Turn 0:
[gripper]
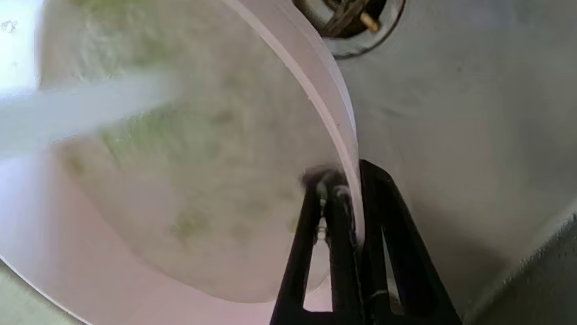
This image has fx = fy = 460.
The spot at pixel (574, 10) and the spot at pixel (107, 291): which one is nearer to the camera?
the spot at pixel (107, 291)

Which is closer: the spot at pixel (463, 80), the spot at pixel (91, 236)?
the spot at pixel (91, 236)

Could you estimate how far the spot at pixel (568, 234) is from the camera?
0.359 m

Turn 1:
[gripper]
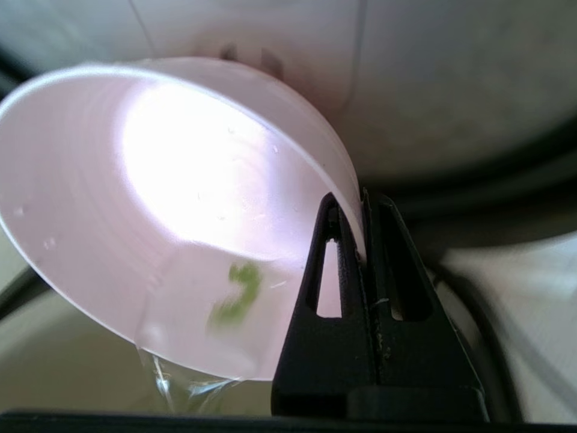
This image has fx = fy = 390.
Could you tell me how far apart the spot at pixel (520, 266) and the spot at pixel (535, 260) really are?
0.015 m

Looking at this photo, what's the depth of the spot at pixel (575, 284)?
0.363 m

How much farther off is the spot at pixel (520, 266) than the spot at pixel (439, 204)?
0.214 m

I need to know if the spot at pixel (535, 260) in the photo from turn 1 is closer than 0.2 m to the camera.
no

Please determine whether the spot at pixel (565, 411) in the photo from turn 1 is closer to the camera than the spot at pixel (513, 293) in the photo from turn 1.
yes

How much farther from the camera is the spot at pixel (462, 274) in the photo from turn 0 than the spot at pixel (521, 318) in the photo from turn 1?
0.059 m

